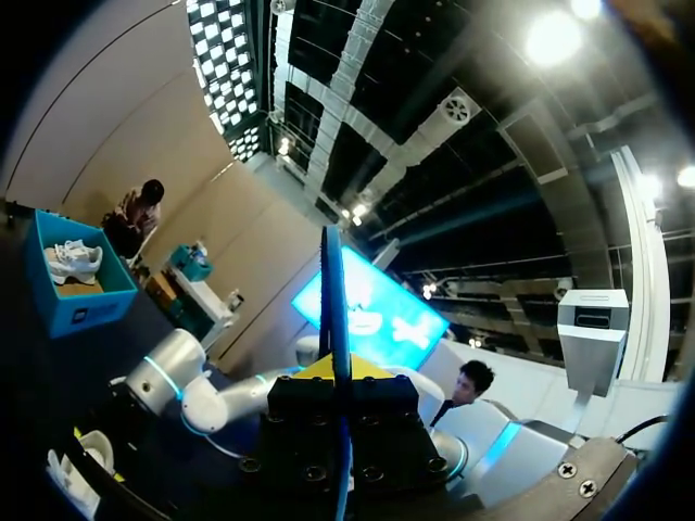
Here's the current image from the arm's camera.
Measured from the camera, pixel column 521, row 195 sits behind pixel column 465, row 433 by 2.60 metres.
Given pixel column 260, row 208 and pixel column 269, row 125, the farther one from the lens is pixel column 269, row 125.
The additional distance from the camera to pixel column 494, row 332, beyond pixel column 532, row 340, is 1.19 metres.
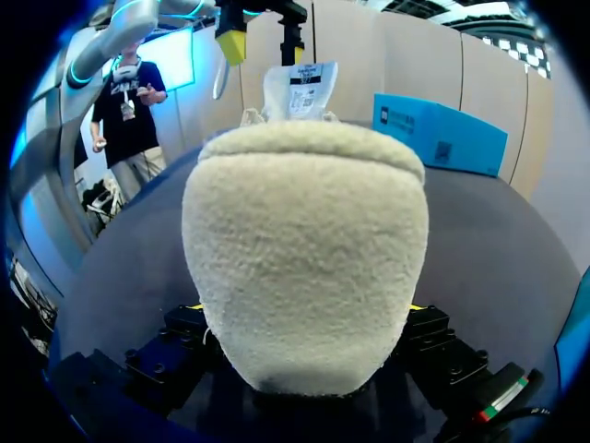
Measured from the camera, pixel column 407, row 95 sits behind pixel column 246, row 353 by 1.26 metres.
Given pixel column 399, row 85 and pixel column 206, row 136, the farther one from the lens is pixel column 206, row 136.
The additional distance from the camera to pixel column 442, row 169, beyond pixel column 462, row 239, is 0.17 metres.
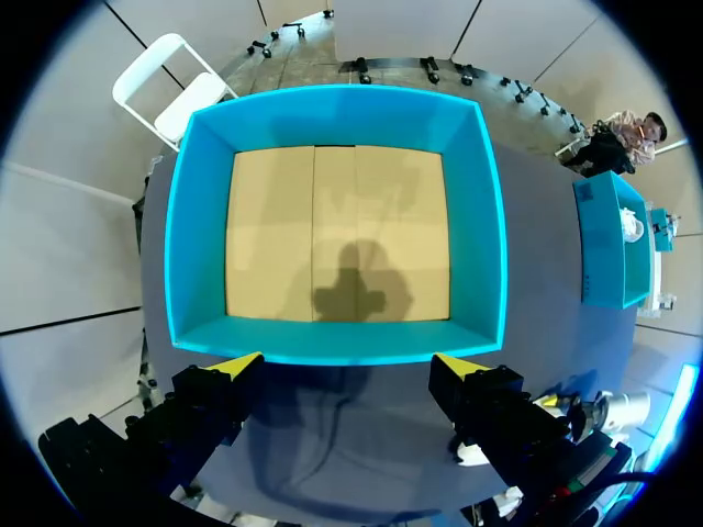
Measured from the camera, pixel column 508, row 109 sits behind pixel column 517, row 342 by 0.78 metres.
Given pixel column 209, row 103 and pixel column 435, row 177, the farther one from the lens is pixel column 209, row 103.
